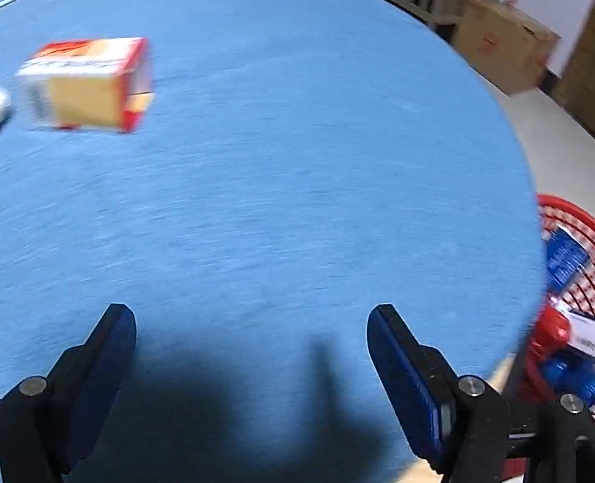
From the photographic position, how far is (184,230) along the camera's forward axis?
0.619 feet

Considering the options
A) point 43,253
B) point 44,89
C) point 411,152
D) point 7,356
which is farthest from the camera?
point 411,152

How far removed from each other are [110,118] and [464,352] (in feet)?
0.799

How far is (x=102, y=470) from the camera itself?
117 millimetres

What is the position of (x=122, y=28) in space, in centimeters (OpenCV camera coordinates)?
(-17.2, -21.5, 31.2)

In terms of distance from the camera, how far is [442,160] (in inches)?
9.99

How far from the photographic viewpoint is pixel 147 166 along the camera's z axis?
0.209 metres

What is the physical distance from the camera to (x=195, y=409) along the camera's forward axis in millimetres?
141

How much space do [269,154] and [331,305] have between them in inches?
4.08

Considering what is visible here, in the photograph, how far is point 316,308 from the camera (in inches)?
6.94

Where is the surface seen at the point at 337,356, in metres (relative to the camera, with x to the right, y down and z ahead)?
(0.018, 0.051, 0.164)

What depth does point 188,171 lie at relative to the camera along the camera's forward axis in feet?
0.696

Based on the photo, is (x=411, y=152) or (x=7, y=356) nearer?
(x=7, y=356)

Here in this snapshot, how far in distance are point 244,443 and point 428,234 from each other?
0.149m

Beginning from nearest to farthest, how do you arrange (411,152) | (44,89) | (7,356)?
(7,356), (44,89), (411,152)

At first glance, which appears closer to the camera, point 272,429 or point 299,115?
point 272,429

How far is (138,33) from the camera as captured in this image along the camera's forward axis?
1.009 ft

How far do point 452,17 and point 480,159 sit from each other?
1875 mm

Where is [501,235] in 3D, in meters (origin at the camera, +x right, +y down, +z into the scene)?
(0.132, -0.001, 0.223)

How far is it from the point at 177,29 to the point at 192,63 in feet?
0.251

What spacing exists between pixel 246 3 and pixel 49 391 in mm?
440

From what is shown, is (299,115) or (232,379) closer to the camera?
(232,379)

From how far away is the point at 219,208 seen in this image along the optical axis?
200mm
